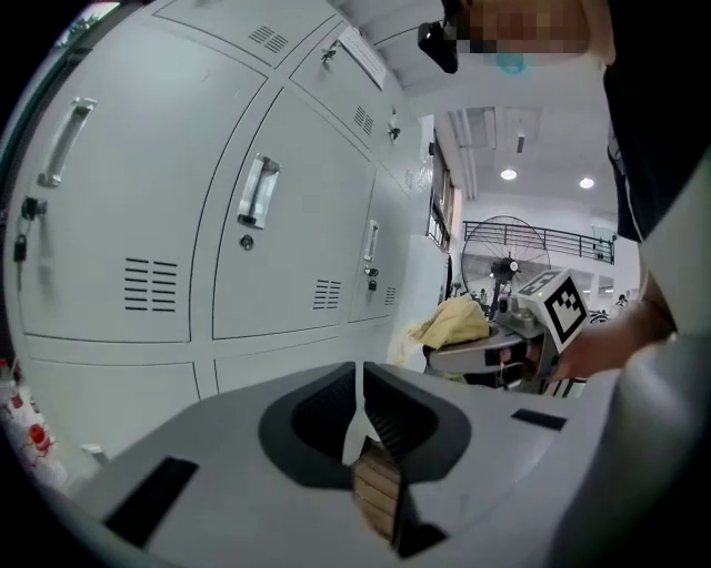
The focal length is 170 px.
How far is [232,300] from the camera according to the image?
0.206m

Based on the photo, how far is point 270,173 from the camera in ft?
0.698

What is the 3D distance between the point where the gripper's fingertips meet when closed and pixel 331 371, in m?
0.030

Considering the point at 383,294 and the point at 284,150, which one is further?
the point at 383,294

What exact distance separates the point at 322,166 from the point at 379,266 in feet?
1.013

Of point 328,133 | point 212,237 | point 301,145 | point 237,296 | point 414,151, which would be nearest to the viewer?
point 212,237

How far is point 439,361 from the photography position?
151mm

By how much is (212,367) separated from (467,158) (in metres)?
6.017

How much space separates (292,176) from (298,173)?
14 mm

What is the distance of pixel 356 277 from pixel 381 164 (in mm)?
339

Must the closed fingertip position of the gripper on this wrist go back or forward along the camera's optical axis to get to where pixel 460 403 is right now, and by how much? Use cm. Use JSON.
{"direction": "back", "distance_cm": 5.4}

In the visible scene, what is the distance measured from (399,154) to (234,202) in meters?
0.556

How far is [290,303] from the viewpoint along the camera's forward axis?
284 millimetres

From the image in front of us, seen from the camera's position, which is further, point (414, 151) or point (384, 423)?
point (414, 151)

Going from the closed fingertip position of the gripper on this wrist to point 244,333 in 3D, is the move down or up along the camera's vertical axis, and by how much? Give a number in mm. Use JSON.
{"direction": "down", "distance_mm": 27}

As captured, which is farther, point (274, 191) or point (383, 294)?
point (383, 294)

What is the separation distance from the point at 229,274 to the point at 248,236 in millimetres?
60

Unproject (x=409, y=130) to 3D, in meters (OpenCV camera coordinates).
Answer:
(0.214, -0.634, 0.540)

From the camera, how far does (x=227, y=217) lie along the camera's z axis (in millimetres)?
182

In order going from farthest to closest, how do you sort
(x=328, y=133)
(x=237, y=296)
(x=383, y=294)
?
(x=383, y=294) → (x=328, y=133) → (x=237, y=296)

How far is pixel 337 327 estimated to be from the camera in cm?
39.1

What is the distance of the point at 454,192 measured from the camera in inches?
166.21

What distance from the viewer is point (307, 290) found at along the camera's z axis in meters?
0.308

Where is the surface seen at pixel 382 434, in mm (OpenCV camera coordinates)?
(15, 91, 79)

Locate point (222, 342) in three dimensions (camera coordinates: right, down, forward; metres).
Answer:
(-0.197, 0.088, 0.198)

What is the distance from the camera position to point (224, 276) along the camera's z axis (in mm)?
194

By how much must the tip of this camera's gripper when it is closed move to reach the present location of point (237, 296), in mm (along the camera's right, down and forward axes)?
(-182, -32, 101)
